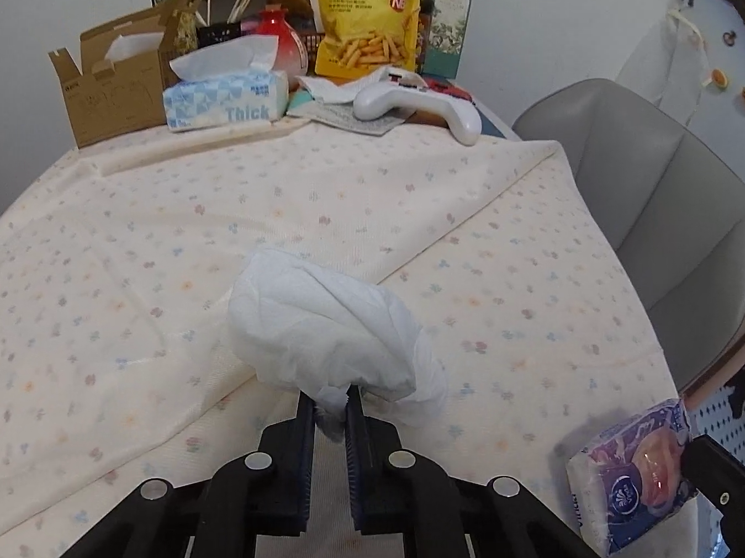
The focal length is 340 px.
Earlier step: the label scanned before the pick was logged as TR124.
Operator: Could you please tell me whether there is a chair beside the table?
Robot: Yes, there is.
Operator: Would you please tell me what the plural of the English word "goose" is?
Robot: The plural of "goose" is "geese".
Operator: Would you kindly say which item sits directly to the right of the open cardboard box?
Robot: The blue and white tissue pack.
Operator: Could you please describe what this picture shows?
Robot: A black gripper holds a bunched-up white tissue or cloth above a table with a patterned cover, with a tissue pack, a cardboard box, a white game controller and a yellow snack bag at the far end.
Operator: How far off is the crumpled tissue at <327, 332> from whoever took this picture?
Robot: approximately 11.5cm
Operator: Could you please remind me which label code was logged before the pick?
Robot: TR124
